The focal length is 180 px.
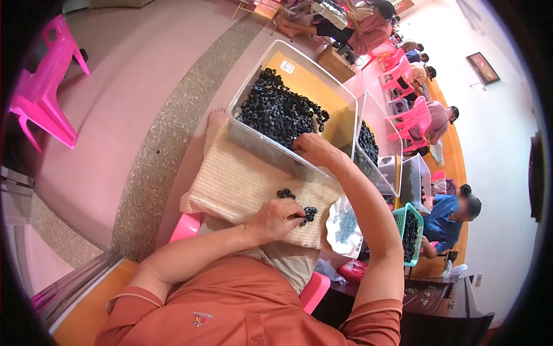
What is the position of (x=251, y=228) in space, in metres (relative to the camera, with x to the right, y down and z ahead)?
(-0.040, 0.101, 0.329)

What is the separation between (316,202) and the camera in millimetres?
502

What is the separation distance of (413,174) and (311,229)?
0.750 m

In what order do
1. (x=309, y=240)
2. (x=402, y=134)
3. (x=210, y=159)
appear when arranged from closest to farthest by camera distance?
1. (x=210, y=159)
2. (x=309, y=240)
3. (x=402, y=134)

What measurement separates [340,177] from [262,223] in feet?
0.599

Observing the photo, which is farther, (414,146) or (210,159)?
(414,146)

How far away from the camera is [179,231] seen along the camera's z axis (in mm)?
335

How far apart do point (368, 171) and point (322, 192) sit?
6.55 inches

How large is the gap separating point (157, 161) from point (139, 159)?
10.0 centimetres

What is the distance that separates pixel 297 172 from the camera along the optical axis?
480mm

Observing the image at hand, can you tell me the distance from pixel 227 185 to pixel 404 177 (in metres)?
0.985

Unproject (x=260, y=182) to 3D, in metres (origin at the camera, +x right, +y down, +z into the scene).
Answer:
(-0.030, 0.016, 0.431)

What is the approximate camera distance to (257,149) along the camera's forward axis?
0.411 metres

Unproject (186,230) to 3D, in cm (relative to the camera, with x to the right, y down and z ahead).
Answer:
(-18.8, 11.9, 34.3)

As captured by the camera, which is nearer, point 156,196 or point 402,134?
point 156,196

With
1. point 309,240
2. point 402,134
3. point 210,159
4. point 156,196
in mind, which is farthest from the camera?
point 402,134

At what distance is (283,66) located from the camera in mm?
551

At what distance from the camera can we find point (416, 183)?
717 millimetres

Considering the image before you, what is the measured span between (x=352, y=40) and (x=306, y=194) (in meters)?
1.808

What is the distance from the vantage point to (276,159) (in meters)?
0.441

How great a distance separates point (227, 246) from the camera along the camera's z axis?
29.4 centimetres

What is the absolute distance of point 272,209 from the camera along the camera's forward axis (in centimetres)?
34.2
